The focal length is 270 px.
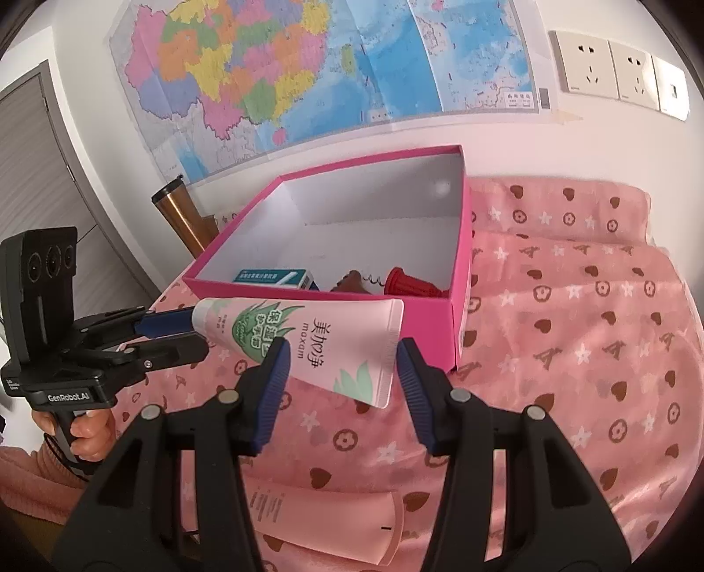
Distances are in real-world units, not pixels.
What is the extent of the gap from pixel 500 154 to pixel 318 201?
291 millimetres

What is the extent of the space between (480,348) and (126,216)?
150.7 cm

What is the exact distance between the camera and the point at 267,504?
0.141 metres

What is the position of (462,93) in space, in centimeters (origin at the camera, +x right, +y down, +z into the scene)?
(15.2, -23.1, 25.8)

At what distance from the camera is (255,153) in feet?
1.530

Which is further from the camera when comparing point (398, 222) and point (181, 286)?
point (181, 286)

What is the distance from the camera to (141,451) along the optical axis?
46 millimetres

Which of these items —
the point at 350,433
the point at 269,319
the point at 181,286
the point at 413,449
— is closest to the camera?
the point at 269,319

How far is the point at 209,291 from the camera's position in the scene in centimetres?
26.4

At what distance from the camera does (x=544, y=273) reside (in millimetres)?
239

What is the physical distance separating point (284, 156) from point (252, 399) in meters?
0.457

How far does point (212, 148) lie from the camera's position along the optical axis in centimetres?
49.8

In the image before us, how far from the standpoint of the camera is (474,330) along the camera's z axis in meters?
0.228

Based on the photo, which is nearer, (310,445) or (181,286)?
(310,445)

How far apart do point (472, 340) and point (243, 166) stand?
51.6 centimetres

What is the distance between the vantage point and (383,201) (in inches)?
15.15

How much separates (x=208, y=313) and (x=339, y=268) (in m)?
0.214

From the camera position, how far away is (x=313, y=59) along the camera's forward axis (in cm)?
29.6

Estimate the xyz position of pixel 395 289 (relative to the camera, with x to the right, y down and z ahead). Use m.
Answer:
(0.054, 0.012, 0.263)

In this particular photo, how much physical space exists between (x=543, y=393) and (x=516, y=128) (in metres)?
0.306

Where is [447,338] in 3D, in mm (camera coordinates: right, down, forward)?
(68, 40, 162)

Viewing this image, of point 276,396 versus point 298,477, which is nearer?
point 276,396

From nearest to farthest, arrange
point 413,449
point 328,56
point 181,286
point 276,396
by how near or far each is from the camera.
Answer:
point 276,396 → point 413,449 → point 328,56 → point 181,286
